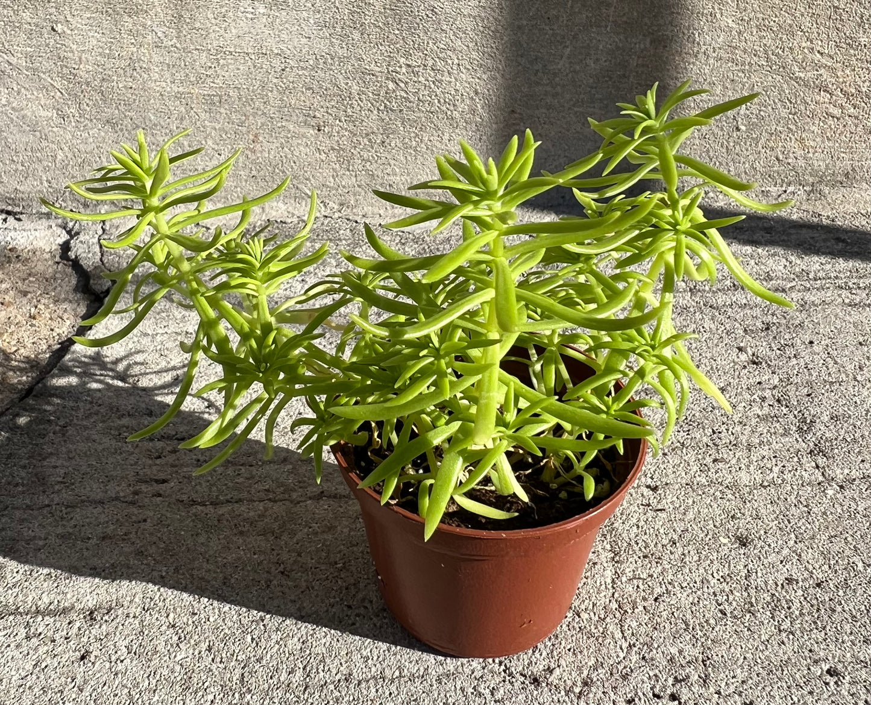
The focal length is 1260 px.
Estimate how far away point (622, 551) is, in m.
0.37
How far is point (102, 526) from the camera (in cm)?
37.0
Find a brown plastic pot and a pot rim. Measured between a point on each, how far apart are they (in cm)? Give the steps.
Brown plastic pot: at (483, 566), depth ≈ 30.4 cm
Pot rim: at (492, 532), depth ≈ 29.3 cm
Offset in the image plane ≈ 1.0 cm
Depth offset = 30.4 − 29.3 = 1.1 cm
Total distance = √(offset in the image plane² + depth offset²) = √(1.0² + 1.1²) = 1.5 cm
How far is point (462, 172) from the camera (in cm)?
26.7
